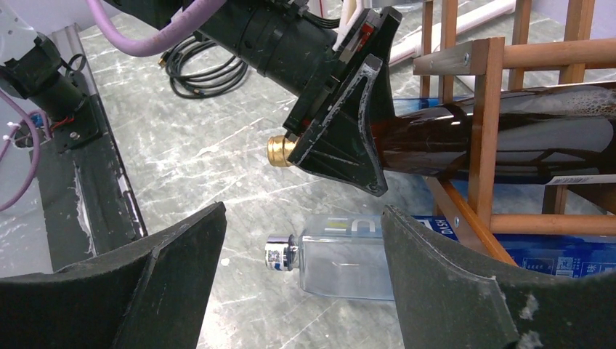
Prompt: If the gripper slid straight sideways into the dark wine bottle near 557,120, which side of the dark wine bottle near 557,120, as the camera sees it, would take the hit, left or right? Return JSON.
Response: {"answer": "left"}

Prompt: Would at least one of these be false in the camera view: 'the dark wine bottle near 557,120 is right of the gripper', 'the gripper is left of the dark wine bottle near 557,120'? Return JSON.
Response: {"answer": "no"}

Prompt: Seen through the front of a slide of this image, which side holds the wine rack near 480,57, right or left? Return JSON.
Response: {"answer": "right"}

